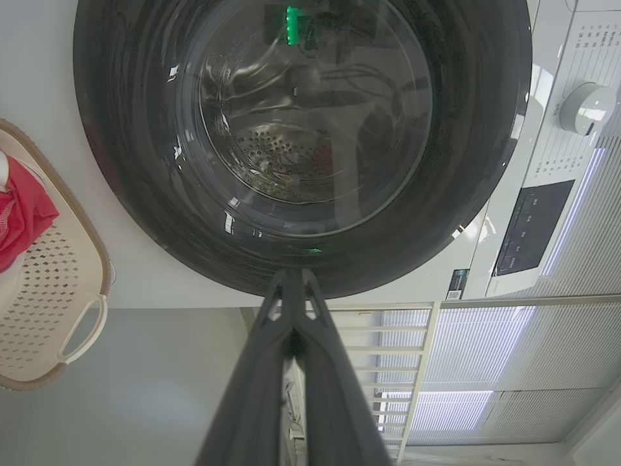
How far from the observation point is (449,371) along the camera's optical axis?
2.26 m

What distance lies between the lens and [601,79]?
37.9cm

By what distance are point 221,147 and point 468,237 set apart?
0.39m

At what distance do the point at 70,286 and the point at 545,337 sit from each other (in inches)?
100.95

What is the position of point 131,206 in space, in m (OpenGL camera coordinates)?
(-0.240, 0.035, -0.413)

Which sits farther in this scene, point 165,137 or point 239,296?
point 239,296

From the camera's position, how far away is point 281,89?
0.41m

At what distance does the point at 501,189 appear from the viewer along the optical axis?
0.45 meters

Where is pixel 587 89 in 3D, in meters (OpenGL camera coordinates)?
(0.322, 0.167, -0.376)

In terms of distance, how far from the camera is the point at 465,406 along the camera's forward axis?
2.53m

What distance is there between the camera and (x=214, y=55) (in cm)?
38.4

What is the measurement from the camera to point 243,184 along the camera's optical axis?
1.525ft

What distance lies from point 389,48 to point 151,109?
0.933 feet

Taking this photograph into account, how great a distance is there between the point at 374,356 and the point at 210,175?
1987 millimetres

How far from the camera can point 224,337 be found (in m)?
1.47

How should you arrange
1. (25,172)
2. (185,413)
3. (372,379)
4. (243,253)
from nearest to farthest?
(25,172) < (243,253) < (185,413) < (372,379)

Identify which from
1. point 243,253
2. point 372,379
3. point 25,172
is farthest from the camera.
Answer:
point 372,379

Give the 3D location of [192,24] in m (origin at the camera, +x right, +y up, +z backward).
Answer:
(-0.133, 0.236, -0.356)

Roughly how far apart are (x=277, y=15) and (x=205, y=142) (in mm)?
178

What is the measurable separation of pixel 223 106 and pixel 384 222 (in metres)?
0.27

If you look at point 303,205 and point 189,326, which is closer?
point 303,205

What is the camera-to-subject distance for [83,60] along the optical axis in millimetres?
326
